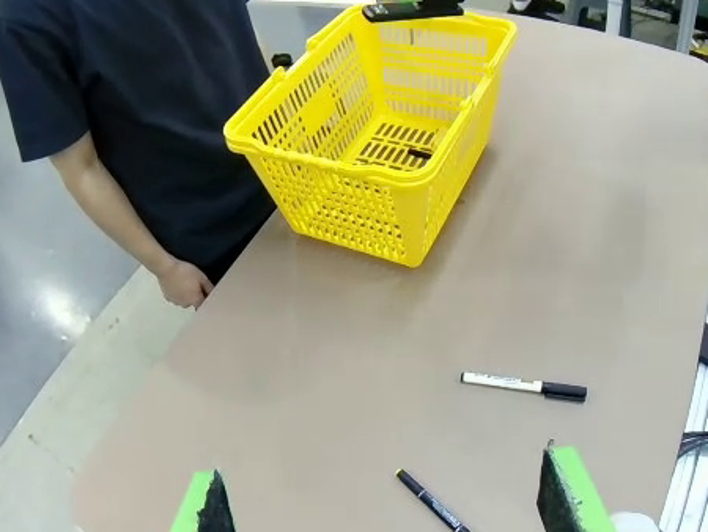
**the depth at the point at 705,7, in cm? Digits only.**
235.1

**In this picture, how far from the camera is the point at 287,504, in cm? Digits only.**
54.1

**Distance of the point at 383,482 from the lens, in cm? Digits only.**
54.4

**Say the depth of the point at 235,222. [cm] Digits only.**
97.5

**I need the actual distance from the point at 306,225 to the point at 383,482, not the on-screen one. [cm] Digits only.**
33.5

